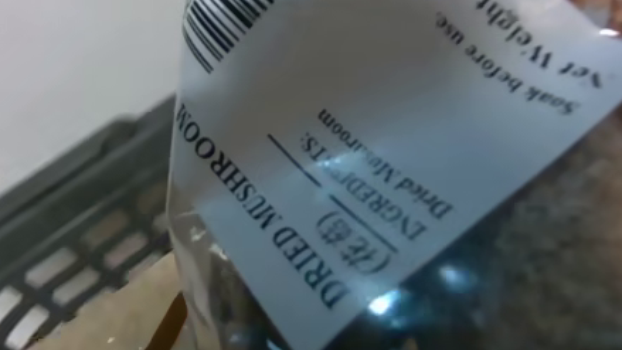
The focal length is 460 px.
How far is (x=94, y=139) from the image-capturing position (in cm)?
23.9

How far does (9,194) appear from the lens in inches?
8.98

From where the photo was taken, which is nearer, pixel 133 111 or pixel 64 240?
pixel 64 240

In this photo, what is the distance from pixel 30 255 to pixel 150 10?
19.6cm

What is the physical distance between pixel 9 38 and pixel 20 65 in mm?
19

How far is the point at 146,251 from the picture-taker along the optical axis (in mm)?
281

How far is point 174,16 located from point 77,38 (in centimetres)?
7.4

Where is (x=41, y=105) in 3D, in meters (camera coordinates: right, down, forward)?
(-0.196, -0.051, 0.318)

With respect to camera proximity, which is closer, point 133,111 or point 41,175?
point 41,175

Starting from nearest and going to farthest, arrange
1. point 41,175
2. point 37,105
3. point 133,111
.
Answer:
point 41,175
point 37,105
point 133,111

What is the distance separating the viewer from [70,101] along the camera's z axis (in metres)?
0.330

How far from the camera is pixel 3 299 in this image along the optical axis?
23.2 cm

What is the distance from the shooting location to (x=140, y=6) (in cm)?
32.7

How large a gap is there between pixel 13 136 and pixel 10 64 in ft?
0.179

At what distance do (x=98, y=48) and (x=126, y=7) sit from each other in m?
0.036

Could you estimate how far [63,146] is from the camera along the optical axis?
1.127ft

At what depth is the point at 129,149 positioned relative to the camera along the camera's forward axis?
0.242 meters

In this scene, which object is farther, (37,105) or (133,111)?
(133,111)

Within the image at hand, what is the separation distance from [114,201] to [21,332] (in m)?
0.092

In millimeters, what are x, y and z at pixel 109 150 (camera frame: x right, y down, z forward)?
(-108, -13, 238)

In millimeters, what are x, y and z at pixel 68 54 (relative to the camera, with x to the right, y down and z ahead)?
(-172, -86, 313)

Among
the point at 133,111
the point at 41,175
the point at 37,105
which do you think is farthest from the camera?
the point at 133,111

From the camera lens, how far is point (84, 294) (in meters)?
0.266
